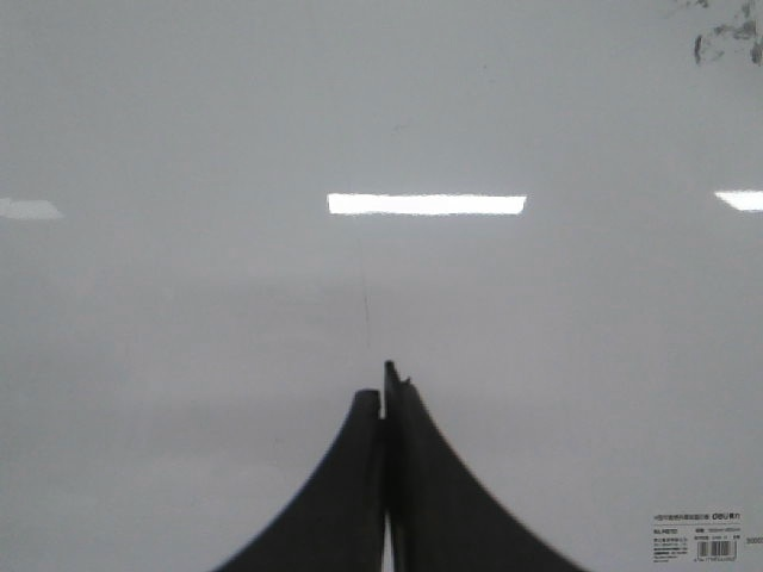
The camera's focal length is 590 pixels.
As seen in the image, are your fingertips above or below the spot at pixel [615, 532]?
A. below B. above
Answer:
B
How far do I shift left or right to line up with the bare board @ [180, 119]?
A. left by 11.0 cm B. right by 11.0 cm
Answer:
A
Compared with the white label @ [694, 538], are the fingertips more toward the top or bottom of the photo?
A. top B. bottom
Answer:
A
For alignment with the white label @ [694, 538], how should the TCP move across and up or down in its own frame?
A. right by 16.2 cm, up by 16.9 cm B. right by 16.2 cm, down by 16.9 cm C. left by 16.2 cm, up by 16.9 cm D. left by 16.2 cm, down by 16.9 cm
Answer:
B
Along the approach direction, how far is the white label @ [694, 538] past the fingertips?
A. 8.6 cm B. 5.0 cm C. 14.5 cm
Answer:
C
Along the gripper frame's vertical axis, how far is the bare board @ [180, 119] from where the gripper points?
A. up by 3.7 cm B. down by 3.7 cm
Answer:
A
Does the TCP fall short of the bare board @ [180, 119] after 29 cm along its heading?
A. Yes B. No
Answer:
B
